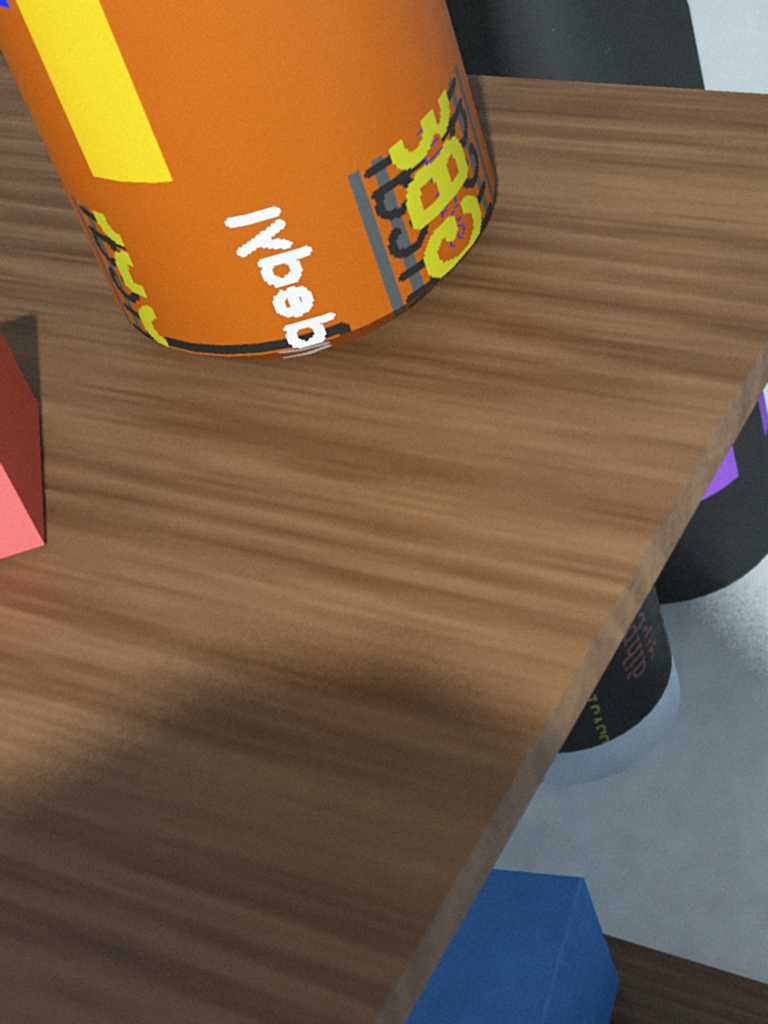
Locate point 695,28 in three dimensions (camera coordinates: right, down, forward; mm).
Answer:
(136, -212, 889)

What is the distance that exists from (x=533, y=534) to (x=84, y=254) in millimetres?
116

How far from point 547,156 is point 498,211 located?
15 millimetres

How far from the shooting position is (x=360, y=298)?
0.298m

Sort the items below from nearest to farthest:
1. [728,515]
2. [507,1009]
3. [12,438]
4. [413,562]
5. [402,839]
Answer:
1. [402,839]
2. [413,562]
3. [12,438]
4. [507,1009]
5. [728,515]

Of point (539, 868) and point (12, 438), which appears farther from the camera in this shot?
point (539, 868)

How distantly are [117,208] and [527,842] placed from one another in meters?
0.344

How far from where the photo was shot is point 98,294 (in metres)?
0.337

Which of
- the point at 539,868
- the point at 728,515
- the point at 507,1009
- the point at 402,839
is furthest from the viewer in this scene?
the point at 728,515

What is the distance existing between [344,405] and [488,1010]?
0.239 m

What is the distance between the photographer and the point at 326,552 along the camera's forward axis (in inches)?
10.88

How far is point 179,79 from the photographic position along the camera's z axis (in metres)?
0.270

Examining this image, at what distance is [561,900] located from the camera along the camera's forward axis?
0.509 meters

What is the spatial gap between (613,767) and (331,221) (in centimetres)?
34.3

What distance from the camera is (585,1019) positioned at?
0.517 metres

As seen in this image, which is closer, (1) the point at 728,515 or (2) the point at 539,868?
(2) the point at 539,868

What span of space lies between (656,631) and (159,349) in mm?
300

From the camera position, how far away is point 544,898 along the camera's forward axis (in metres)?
0.511

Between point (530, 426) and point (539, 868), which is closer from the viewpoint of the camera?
point (530, 426)

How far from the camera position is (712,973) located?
540 mm

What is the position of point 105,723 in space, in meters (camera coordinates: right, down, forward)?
(-0.036, 0.028, 0.264)

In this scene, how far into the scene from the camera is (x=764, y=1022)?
525 millimetres

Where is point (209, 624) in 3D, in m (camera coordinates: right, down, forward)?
(-0.023, 0.015, 0.272)
